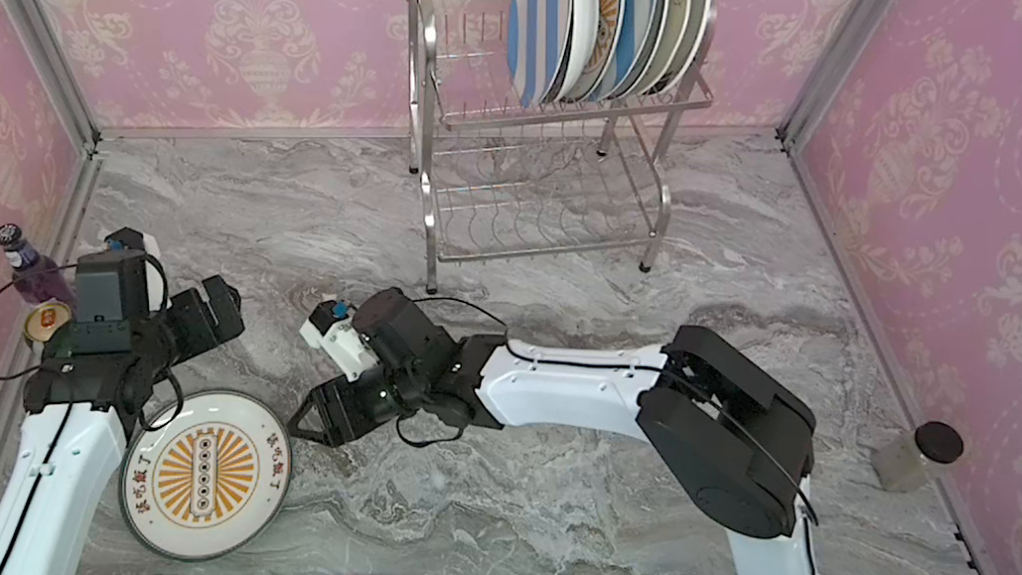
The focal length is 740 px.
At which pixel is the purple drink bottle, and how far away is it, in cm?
(37, 277), 89.5 cm
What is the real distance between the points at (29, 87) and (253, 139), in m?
0.347
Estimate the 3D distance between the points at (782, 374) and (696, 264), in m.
0.189
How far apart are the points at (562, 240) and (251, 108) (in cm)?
55.6
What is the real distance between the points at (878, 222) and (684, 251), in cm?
28.2
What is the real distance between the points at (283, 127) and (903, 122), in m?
0.931
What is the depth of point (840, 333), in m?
0.997
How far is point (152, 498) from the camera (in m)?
0.856
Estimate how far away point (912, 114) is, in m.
0.995
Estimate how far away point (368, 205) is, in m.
1.146
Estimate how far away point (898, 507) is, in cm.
85.2
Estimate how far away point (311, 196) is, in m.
1.157
